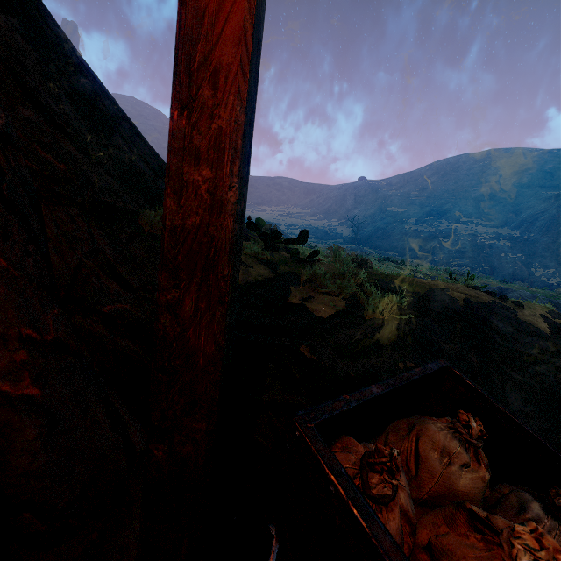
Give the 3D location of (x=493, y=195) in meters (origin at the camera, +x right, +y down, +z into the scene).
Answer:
(46.98, -18.70, 62.00)

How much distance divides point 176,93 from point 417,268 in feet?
70.5

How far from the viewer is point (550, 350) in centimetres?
333

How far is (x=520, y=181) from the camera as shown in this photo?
6134cm

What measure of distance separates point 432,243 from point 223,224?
51684mm

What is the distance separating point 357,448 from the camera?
1.08 m

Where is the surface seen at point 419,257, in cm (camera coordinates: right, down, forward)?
(2186, -365, 4412)

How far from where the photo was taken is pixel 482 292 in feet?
15.2

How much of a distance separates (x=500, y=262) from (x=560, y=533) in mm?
47483

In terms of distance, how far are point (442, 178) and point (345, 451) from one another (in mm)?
90054

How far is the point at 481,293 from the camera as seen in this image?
456 centimetres

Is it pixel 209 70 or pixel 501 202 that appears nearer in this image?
pixel 209 70

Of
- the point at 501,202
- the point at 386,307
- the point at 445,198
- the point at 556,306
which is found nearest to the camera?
the point at 386,307

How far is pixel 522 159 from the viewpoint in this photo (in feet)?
220

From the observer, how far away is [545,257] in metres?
38.0

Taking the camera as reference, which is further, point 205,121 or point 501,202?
point 501,202

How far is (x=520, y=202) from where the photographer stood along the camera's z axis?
56156 millimetres

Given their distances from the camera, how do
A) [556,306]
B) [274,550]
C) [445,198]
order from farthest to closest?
[445,198] > [556,306] > [274,550]

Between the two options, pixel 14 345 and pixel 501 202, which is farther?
pixel 501 202

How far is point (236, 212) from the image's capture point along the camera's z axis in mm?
963

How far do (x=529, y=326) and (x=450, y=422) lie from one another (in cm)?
336

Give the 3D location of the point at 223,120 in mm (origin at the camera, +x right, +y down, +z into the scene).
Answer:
(-181, -513, 899)

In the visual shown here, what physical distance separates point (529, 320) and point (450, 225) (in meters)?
58.2
